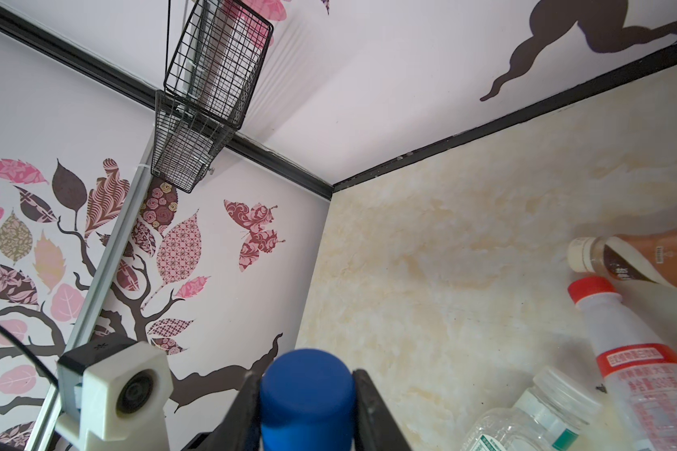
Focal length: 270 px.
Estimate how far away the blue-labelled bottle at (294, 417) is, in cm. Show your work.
True span ~ 2.7 cm
Opposite edges: (261, 417), (353, 417)
Span in the image = 353 - 261 = 92 px
Distance = focal length * true span / span in the image = 270 * 2.7 / 92 = 7.9 cm
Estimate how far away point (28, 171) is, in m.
0.516
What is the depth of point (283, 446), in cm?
7.5
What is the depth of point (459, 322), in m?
0.354
